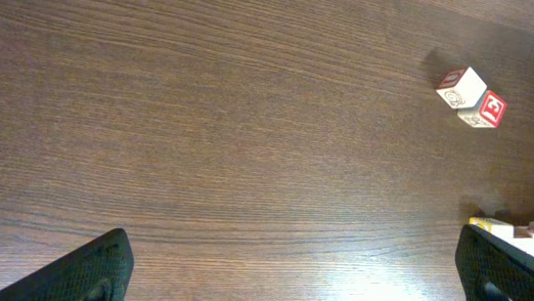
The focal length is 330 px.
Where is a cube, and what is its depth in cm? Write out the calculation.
Location: (462, 86)
Edges: (447, 73), (475, 101)
Apparent size = √((475 − 447)² + (101 − 73)²) = 40 px
Real size ≈ 4.2 cm
Depth = focal length × real size / apparent size = 330 × 4.2 / 40 = 34.6 cm
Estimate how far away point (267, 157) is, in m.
0.309
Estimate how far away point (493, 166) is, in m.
0.386
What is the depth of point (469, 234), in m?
0.090
